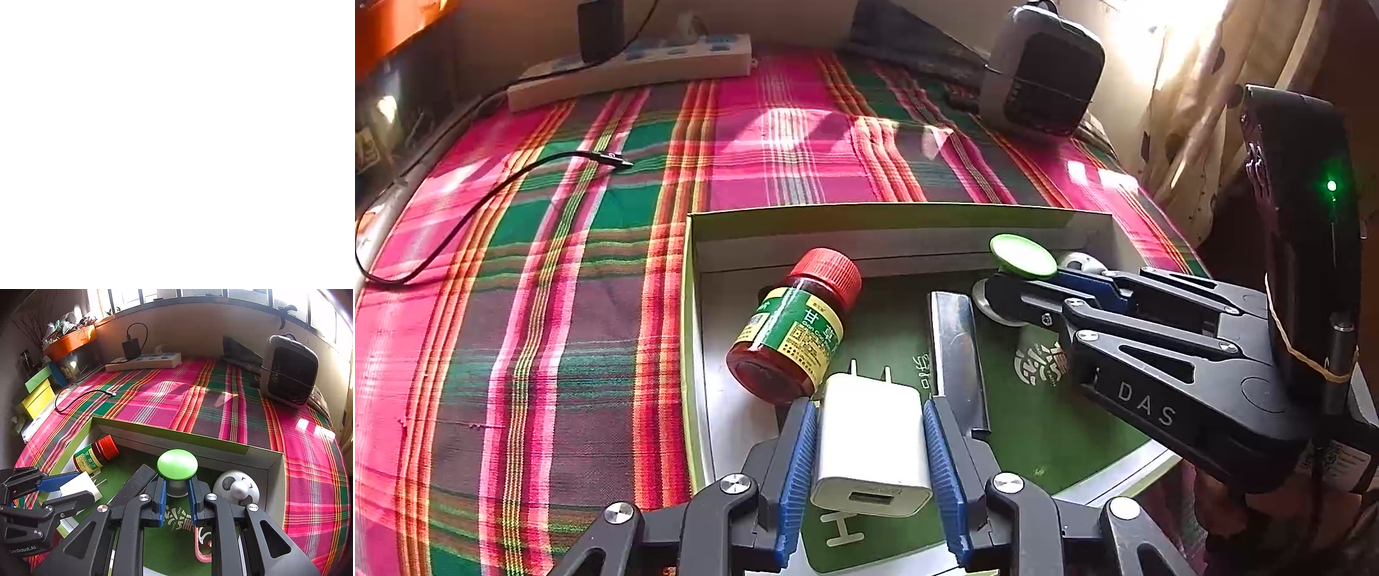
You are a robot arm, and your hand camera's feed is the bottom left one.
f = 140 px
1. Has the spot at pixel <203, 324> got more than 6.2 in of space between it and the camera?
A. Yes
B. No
A
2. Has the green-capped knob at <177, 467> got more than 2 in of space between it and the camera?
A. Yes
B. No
A
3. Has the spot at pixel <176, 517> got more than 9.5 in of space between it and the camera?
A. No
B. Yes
A
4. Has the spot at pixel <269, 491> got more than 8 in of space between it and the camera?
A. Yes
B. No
B
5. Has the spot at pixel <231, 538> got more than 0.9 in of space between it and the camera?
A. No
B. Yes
B
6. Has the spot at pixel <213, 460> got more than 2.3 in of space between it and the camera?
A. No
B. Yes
B
